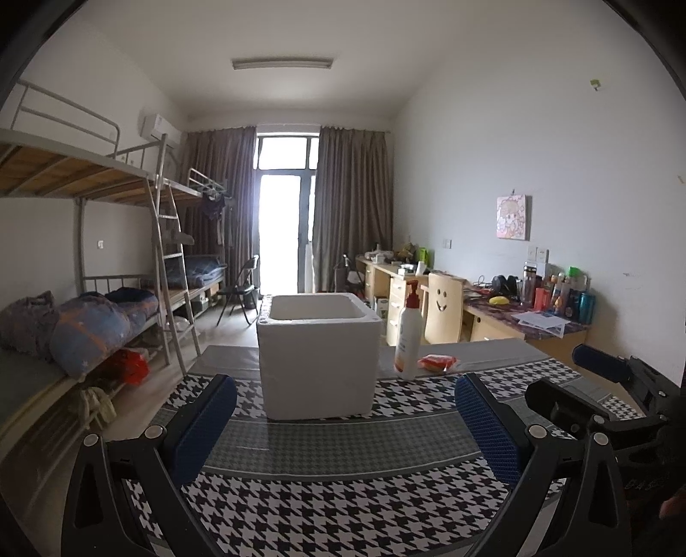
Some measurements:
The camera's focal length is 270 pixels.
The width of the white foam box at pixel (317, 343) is 7 in.
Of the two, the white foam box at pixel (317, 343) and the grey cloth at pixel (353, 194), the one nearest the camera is the white foam box.
